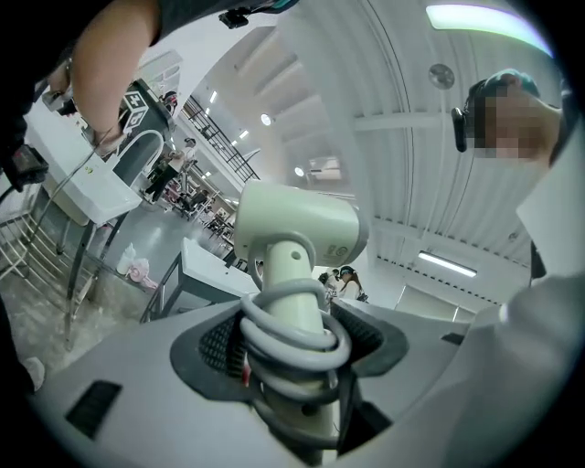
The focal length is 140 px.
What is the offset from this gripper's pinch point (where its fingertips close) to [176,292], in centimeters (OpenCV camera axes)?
(-50.6, 21.5, 36.4)

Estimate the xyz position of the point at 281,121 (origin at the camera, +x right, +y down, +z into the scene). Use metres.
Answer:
(-0.404, -4.980, 5.241)

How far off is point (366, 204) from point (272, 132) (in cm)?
633.3

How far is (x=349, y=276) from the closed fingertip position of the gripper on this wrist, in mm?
1602

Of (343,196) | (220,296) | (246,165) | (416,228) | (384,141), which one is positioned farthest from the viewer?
(246,165)

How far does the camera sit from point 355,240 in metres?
0.124

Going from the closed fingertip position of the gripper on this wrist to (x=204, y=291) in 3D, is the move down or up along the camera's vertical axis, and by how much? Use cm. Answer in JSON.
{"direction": "down", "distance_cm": 22.4}

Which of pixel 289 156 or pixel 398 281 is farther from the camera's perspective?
pixel 289 156

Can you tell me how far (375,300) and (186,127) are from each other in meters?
8.686

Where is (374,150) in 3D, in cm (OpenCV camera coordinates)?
(111.4, -109.1, 153.2)

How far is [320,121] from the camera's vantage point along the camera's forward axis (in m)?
4.305

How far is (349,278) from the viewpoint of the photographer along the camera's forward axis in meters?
1.475

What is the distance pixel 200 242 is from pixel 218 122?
601.0 cm

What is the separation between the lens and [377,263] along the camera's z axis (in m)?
3.695

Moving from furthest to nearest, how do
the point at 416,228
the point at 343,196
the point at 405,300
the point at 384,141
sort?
1. the point at 343,196
2. the point at 405,300
3. the point at 416,228
4. the point at 384,141

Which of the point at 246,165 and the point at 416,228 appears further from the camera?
the point at 246,165

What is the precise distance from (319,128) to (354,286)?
18.589 feet

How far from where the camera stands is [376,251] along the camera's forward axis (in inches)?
135.76

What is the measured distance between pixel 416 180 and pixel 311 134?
16.335 feet

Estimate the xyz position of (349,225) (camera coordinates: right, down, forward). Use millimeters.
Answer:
(55, -6, 123)

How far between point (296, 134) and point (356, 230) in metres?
6.931

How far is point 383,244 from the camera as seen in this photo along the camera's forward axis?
3131 millimetres

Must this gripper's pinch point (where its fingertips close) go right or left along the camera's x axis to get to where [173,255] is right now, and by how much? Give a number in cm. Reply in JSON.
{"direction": "left", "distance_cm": 152.8}

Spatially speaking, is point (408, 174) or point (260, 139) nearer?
point (408, 174)

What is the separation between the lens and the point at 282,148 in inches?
264.21

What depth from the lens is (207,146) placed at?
4542mm

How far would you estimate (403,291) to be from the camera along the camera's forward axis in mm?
3003
